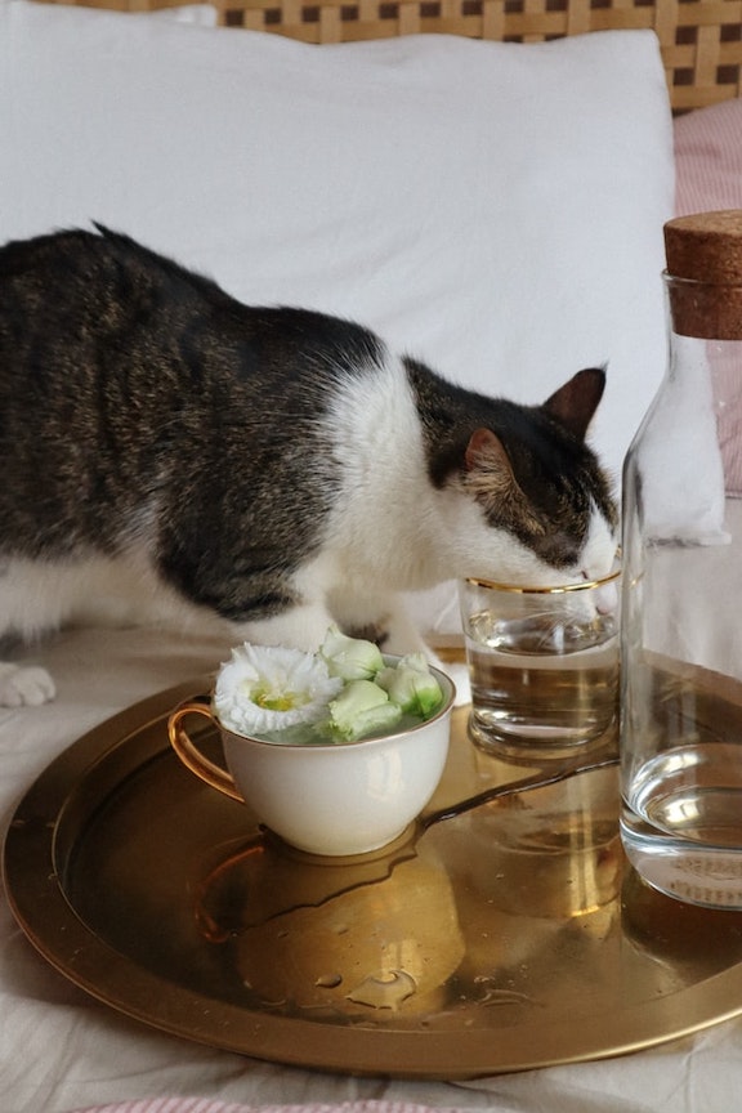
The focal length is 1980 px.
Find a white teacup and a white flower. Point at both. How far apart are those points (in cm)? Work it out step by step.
White teacup: at (327, 780), depth ≈ 87.7 cm
White flower: at (272, 689), depth ≈ 91.3 cm
Gap across the image ≈ 4.6 cm
Depth gap = 91.3 − 87.7 = 3.6 cm
Straight-line distance = √(gap across the image² + depth gap²) = √(4.6² + 3.6²) = 5.8 cm
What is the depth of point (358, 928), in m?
0.861
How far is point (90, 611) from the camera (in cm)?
127.4
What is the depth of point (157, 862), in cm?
92.8
